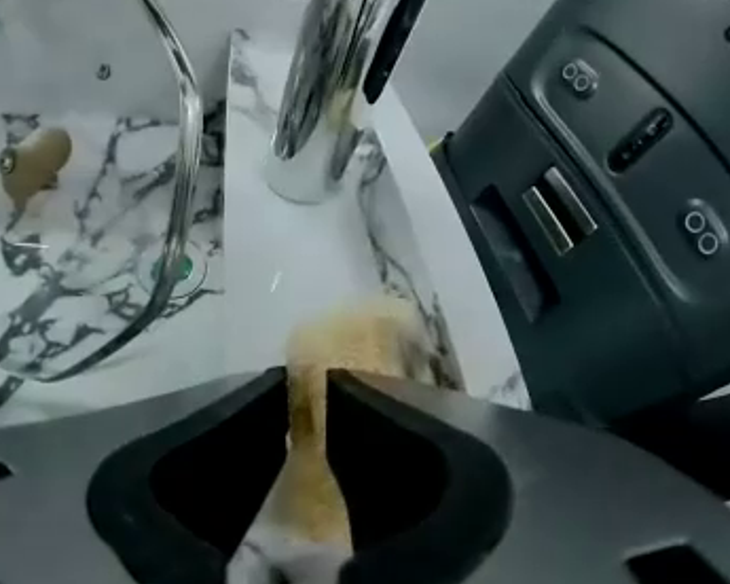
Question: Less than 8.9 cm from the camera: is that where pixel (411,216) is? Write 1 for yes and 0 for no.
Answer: 0

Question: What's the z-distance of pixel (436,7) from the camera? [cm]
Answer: 45.8

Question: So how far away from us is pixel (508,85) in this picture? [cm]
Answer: 43.9

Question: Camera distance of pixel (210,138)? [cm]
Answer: 31.9

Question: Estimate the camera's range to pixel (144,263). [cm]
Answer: 23.8

